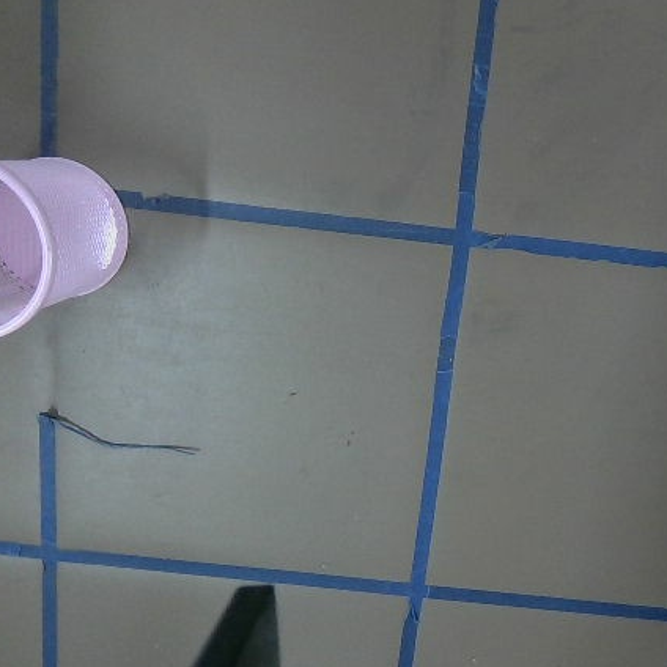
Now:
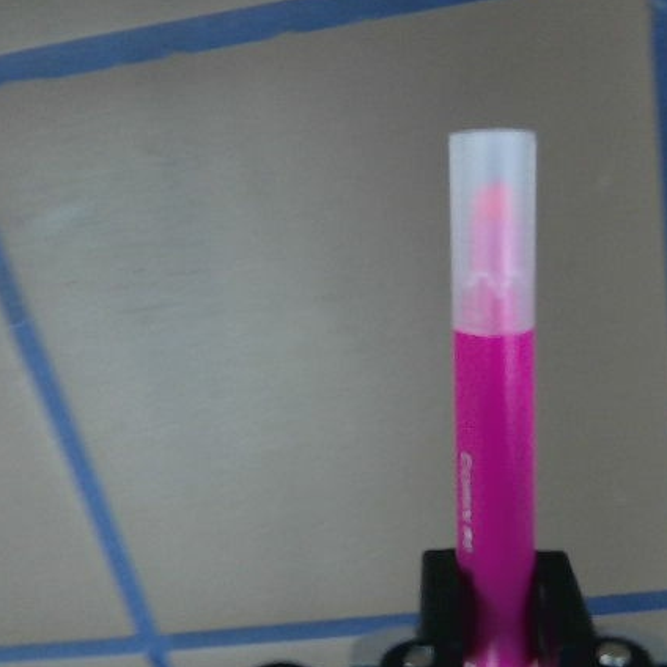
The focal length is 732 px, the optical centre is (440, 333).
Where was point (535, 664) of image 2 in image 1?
moved
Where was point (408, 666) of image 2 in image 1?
on the gripper
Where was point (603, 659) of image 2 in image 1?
on the gripper
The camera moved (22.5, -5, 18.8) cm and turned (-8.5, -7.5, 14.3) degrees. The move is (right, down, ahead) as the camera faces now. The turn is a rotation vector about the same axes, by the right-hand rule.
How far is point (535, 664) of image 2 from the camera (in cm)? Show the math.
Same point in image 1: it moved, so can't triangulate
Depth by eye ≈ 14.9 cm
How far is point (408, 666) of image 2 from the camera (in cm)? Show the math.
Same point in image 1: it moves with the camera, so can't triangulate
Depth by eye ≈ 11.1 cm
